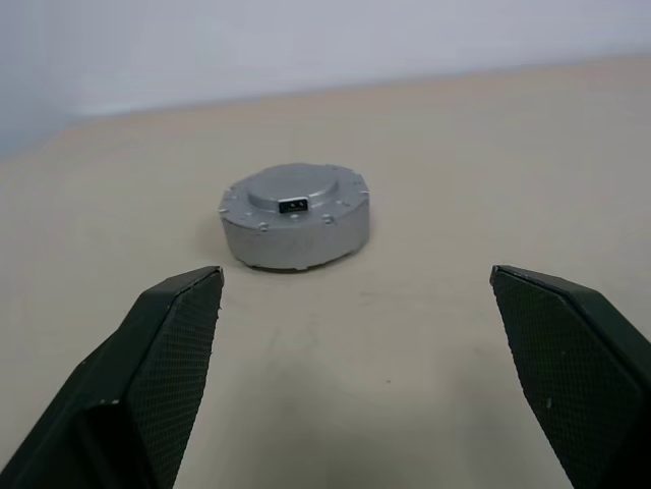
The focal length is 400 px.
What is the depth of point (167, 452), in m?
0.066
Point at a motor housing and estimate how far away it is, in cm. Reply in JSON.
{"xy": [295, 238], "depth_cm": 20.6}
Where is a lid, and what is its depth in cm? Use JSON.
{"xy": [295, 196], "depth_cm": 21.1}
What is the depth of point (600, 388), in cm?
6.3
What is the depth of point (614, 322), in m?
0.066
